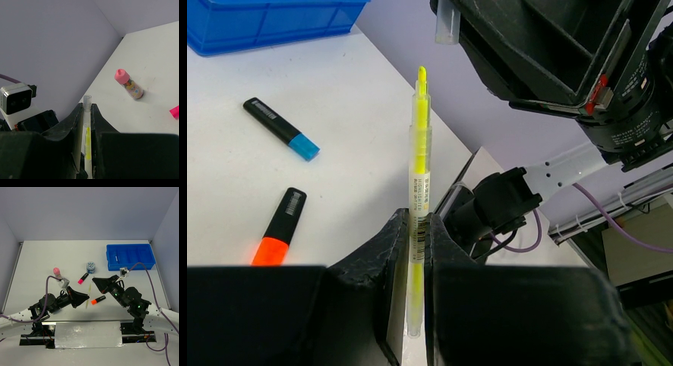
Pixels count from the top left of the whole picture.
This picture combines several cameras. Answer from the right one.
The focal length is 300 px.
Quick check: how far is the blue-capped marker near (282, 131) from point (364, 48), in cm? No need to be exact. 36 centimeters
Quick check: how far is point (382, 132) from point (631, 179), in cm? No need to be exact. 55 centimeters
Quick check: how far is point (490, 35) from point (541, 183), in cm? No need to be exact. 35 centimeters
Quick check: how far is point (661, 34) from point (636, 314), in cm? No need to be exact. 395 centimeters
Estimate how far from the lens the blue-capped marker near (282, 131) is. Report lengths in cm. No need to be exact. 38 centimeters
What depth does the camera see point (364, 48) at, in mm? 652 millimeters
